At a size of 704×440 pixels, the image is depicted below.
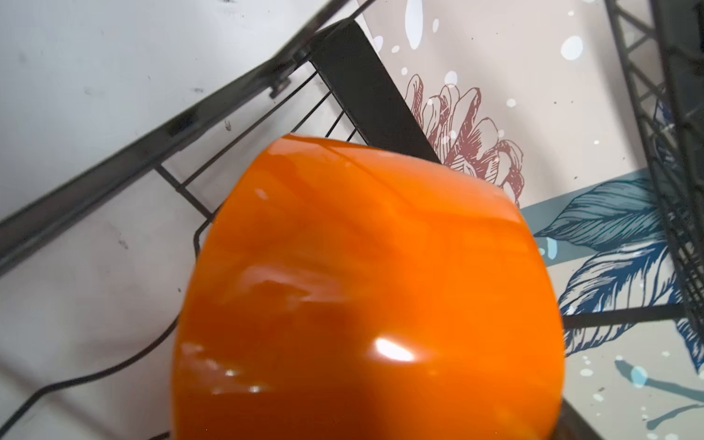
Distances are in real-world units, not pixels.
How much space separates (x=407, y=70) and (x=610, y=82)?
246 millimetres

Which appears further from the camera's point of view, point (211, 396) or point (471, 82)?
point (471, 82)

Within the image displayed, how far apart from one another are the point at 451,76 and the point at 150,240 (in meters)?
0.383

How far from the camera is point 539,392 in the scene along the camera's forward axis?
64 mm

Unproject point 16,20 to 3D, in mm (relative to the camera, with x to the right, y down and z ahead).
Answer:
(-141, -80, 144)

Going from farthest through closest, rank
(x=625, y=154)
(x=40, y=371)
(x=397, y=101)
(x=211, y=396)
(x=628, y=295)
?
(x=628, y=295) > (x=625, y=154) > (x=397, y=101) > (x=40, y=371) > (x=211, y=396)

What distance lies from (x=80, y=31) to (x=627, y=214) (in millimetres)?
504

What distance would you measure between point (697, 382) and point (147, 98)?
2.034 ft

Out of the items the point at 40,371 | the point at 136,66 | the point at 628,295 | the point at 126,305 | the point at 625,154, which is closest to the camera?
the point at 40,371

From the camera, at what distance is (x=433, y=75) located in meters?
0.412

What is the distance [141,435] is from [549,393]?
152 mm

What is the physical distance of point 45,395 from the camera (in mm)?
124

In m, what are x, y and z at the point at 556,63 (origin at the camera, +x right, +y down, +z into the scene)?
(0.242, -0.174, 0.336)

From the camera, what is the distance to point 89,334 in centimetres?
13.6

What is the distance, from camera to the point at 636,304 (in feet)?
1.209

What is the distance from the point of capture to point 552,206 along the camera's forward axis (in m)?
0.386

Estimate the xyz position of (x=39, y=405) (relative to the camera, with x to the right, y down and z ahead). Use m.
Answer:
(-0.104, 0.058, 0.123)

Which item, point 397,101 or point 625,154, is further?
point 625,154

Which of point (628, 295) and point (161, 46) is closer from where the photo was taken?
point (161, 46)

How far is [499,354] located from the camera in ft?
0.205

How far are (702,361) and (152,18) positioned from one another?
2.054ft

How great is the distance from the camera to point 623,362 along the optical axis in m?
0.397

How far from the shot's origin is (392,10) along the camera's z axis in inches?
16.25
